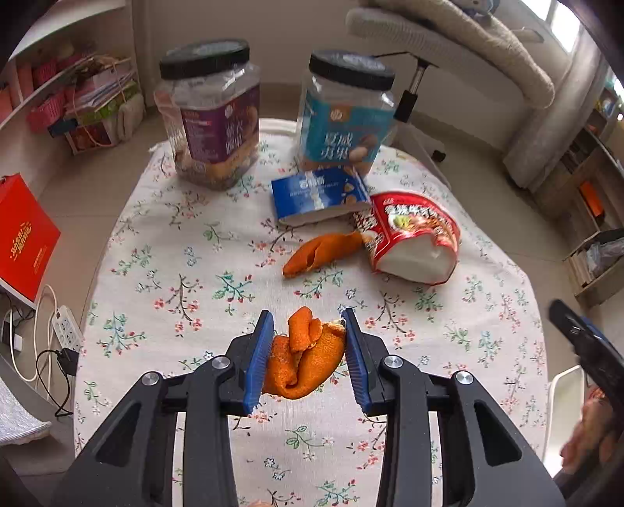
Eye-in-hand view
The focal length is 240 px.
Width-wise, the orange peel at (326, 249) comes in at 1 inch.
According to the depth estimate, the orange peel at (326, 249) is 9 inches from the camera.
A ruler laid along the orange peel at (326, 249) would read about 3 inches.
